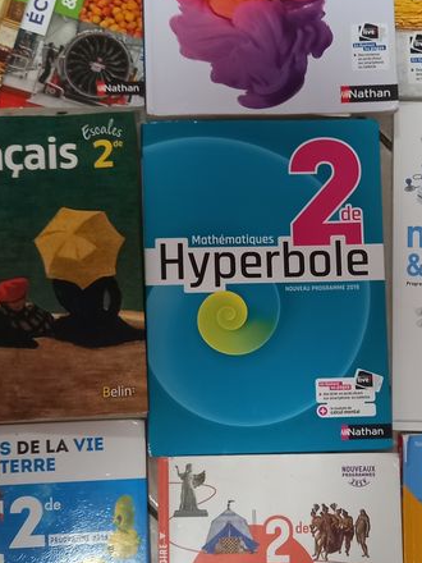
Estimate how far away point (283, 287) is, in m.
0.76
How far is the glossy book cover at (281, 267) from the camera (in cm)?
76.8
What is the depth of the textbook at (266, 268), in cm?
76.8
